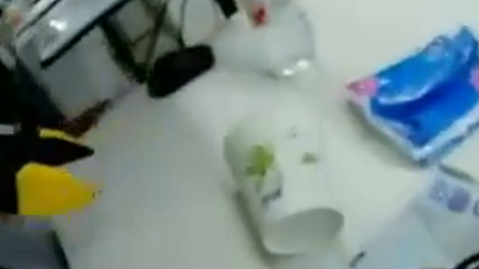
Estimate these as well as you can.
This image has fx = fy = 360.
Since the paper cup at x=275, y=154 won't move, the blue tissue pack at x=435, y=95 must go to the left in the image to meet it.
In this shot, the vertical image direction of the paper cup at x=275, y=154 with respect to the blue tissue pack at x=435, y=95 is down.
